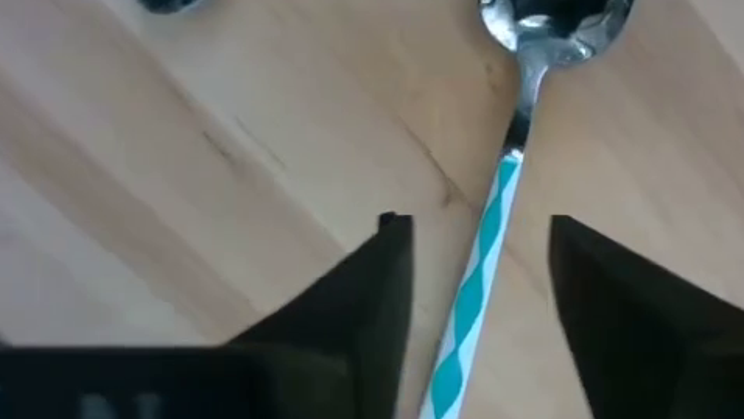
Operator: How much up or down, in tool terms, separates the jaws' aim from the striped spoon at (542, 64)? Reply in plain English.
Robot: 1.2 in up in the tool frame.
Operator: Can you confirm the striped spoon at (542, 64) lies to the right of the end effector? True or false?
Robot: True
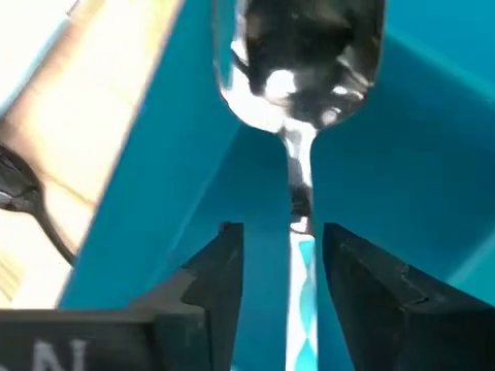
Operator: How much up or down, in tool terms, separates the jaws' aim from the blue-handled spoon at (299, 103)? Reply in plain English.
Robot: 1.8 in up in the tool frame.
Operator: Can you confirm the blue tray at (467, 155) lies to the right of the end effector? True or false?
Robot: True
